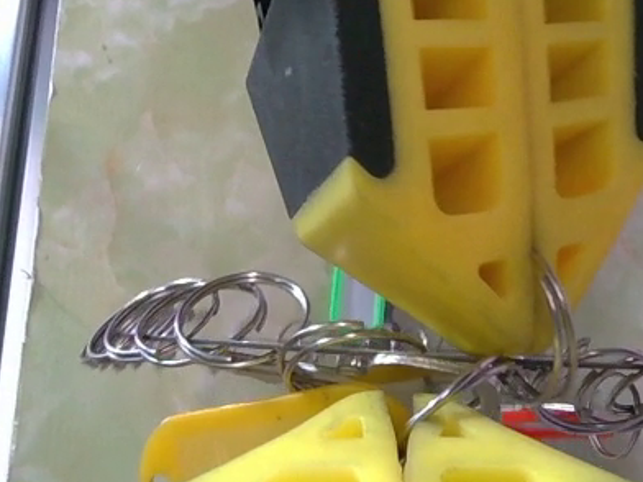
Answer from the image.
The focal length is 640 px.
The left/right gap between the gripper fingers and the yellow tag at pixel 212,435 measures 3.1 cm left.
To be level with the yellow tag at pixel 212,435, the gripper must still advance 0.8 cm.
